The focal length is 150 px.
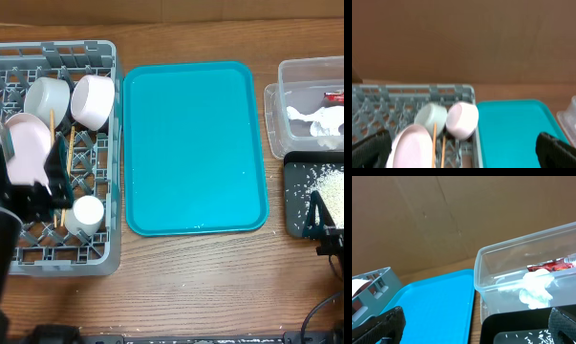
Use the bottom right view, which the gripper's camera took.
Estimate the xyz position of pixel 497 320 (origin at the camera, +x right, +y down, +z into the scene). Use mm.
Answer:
(60, 108, 269)

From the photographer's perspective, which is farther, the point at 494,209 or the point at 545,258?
the point at 494,209

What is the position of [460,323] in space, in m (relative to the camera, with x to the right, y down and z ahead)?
(-0.006, 0.140, 0.337)

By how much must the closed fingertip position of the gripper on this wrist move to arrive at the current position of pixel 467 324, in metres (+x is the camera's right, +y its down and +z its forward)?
(-0.001, 0.104, 0.234)

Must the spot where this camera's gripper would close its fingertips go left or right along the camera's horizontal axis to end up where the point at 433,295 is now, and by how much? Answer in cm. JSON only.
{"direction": "left", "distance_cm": 10.3}

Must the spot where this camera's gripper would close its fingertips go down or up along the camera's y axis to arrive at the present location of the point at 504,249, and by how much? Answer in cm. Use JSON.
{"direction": "up", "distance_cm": 6.4}

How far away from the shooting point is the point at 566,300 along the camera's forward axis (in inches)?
10.18

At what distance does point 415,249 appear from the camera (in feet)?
2.247

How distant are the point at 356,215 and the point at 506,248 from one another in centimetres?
64.2

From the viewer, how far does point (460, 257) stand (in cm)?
66.1

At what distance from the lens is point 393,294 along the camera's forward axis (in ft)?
1.781

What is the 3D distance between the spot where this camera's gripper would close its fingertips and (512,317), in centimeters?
19.5

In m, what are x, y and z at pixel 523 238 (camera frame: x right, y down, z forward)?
(0.156, -0.056, 0.381)

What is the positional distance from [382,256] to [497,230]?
21.51 inches

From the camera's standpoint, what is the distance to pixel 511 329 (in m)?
0.270

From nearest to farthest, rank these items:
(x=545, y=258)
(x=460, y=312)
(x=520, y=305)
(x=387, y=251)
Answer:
(x=520, y=305) → (x=460, y=312) → (x=545, y=258) → (x=387, y=251)

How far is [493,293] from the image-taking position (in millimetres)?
256

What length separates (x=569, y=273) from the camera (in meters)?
0.212

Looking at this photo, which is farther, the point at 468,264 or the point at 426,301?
the point at 468,264

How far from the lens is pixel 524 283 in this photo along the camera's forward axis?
9.28 inches

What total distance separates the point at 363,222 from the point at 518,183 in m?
0.641

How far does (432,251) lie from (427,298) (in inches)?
9.85

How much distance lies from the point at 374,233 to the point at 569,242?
0.738m

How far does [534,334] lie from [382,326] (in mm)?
253

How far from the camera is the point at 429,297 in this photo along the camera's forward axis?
485 millimetres

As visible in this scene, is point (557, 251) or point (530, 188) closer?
point (557, 251)

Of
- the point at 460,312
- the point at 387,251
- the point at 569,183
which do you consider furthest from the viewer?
the point at 387,251
